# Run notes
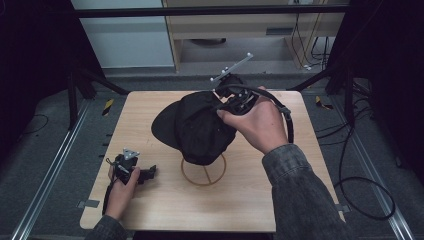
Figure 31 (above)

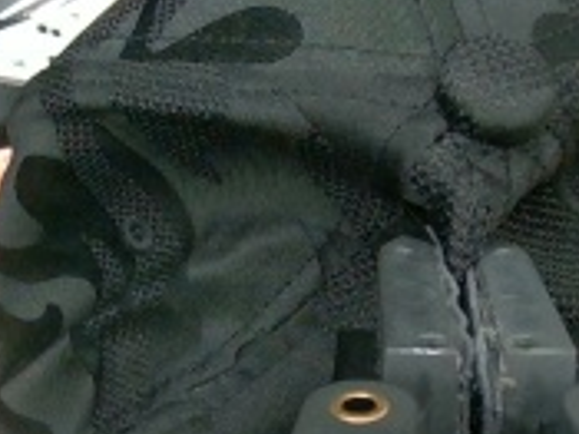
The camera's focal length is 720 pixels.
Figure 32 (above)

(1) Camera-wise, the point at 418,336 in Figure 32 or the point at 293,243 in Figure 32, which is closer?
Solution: The point at 418,336 in Figure 32.
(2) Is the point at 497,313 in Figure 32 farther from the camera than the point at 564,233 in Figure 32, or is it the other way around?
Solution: The point at 564,233 in Figure 32.
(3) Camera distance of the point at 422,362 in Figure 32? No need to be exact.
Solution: Roughly 80mm.
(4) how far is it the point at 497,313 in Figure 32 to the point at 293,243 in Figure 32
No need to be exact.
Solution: Roughly 59mm.
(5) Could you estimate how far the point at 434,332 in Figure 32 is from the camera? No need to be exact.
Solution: Roughly 83mm.
